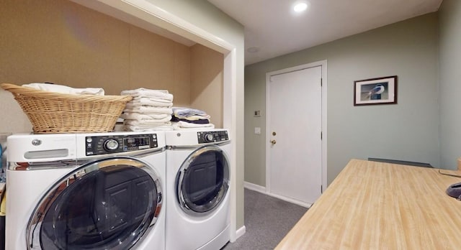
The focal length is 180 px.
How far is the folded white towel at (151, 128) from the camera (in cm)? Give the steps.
Edge pixels: (123, 128), (173, 128)
Real span ≈ 36.7 cm
Span in the image = 173 − 123 = 50 px
Distance from the camera = focal length × real span / span in the image = 180 × 36.7 / 50 = 132.1 cm
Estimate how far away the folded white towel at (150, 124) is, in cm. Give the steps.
Edge pixels: (124, 123), (171, 123)
Real span ≈ 33.5 cm
Span in the image = 171 − 124 = 47 px
Distance from the camera = focal length × real span / span in the image = 180 × 33.5 / 47 = 128.3 cm
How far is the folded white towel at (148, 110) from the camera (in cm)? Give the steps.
Edge pixels: (124, 109), (172, 110)
Real span ≈ 34.6 cm
Span in the image = √((172 − 124)² + (110 − 109)²) = 48 px
Distance from the camera = focal length × real span / span in the image = 180 × 34.6 / 48 = 129.8 cm
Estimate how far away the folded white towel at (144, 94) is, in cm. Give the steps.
Edge pixels: (121, 91), (173, 96)
Real span ≈ 38.3 cm
Span in the image = √((173 − 121)² + (96 − 91)²) = 52 px
Distance from the camera = focal length × real span / span in the image = 180 × 38.3 / 52 = 132.6 cm
